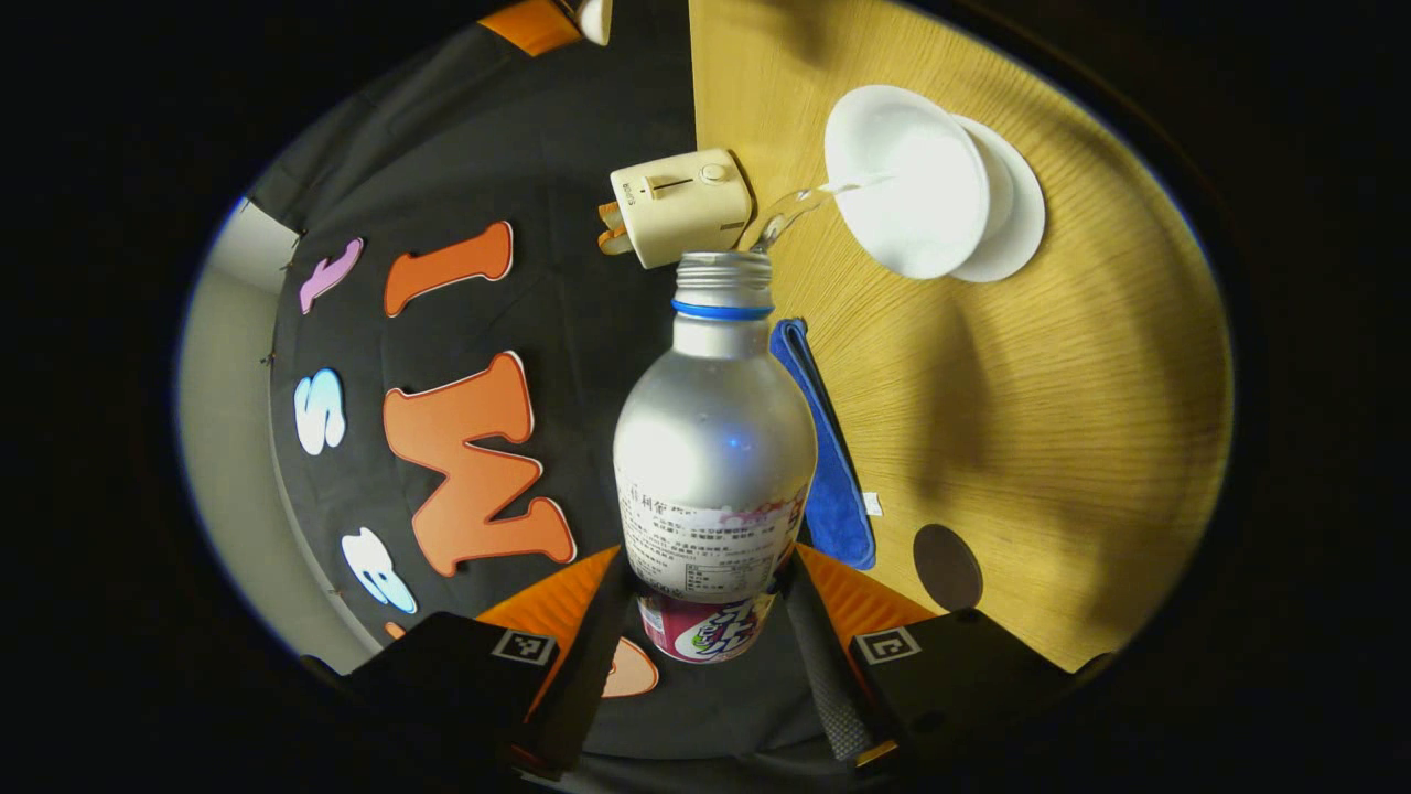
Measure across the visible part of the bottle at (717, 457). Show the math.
Physical size ≈ 5.3 cm
Edges: (614, 457), (816, 457)
Size in pixels = 816 - 614 = 202 px
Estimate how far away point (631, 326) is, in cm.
54.0
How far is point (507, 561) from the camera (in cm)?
43.4
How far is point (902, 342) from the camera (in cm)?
20.7
